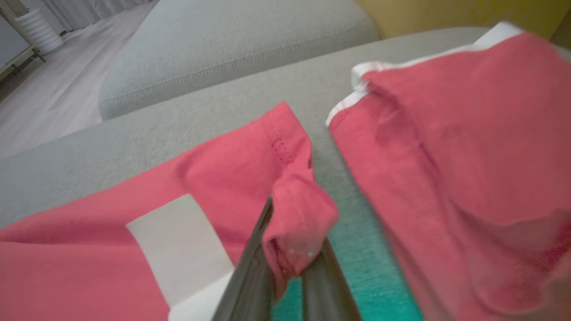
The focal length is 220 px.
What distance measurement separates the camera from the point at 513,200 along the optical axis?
6.9 cm

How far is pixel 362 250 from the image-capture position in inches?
4.08

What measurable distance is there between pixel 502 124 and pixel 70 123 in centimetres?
159.1

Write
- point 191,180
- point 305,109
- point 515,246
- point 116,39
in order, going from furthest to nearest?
point 116,39 → point 305,109 → point 191,180 → point 515,246

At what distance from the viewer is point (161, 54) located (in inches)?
15.27

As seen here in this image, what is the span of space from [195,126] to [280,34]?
0.872 feet

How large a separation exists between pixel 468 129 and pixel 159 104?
0.913ft

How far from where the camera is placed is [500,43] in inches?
4.75

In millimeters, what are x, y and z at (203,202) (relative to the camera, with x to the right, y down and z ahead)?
(-44, 13, 117)

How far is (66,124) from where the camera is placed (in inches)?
42.93

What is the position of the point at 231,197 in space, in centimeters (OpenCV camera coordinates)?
(-2.9, 1.0, 11.8)

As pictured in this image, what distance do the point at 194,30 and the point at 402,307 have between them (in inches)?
19.92

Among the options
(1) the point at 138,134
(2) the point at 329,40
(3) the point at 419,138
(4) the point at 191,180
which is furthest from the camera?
(2) the point at 329,40

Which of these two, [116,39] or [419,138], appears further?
[116,39]

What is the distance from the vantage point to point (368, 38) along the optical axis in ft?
1.223

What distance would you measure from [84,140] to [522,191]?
33.4 centimetres

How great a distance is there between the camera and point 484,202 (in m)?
0.072

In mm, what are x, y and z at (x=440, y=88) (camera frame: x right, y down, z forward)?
(73, -43, 102)

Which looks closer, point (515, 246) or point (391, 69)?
point (515, 246)

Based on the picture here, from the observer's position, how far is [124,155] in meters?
0.184

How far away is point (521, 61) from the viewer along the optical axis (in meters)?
0.110

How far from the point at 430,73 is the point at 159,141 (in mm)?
200

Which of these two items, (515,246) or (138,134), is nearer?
(515,246)
